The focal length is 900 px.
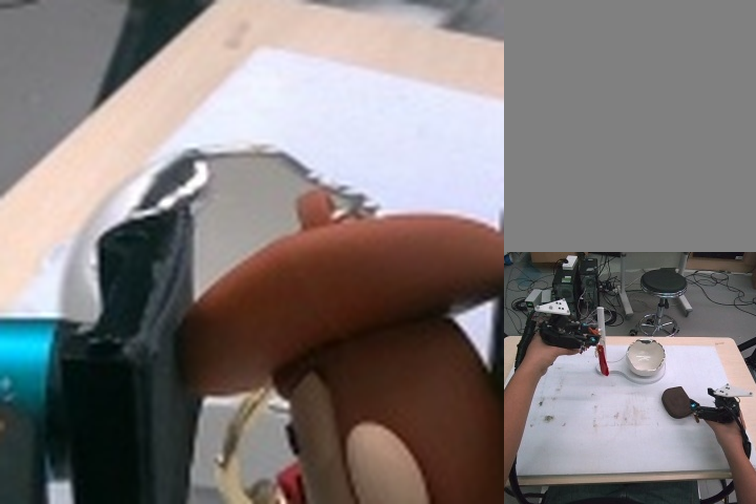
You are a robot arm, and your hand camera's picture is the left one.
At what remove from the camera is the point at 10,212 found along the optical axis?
536mm

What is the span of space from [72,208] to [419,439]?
46.7cm

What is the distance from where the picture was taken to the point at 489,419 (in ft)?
0.299

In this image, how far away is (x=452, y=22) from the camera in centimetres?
199.4

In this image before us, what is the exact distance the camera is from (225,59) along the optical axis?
67.0 cm

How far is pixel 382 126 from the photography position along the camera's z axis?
1.875 ft

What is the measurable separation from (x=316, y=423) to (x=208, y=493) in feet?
0.887

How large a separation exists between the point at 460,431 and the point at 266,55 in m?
0.574

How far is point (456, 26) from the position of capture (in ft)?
6.520

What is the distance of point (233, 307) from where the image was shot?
95 millimetres

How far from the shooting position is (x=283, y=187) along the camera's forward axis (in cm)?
37.2

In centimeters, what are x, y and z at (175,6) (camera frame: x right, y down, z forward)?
(-12.2, -39.3, 145.1)

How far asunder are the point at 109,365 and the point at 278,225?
298mm

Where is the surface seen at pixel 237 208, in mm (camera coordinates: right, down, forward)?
(-6, -17, 368)

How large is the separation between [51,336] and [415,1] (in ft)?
6.606

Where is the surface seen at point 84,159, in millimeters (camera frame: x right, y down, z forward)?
(-106, -59, 577)

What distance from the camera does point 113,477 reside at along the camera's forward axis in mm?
81
